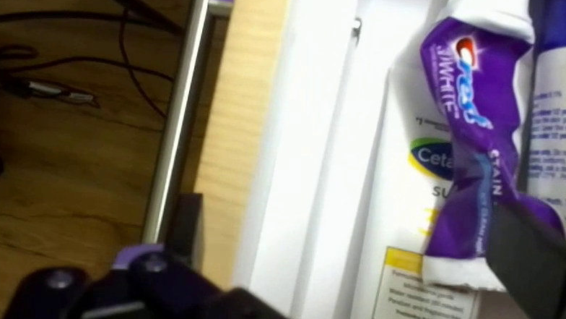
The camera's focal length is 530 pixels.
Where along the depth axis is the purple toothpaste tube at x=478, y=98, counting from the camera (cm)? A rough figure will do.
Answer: About 19 centimetres.
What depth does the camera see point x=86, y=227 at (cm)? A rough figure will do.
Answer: Somewhere near 105 centimetres.
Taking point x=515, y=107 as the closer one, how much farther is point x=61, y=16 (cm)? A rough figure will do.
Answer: Close to 86 centimetres.
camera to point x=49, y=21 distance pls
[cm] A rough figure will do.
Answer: It's 107 centimetres away.
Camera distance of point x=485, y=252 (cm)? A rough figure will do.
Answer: Close to 18 centimetres.
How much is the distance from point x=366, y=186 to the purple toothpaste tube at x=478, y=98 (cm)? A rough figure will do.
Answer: Approximately 5 centimetres.
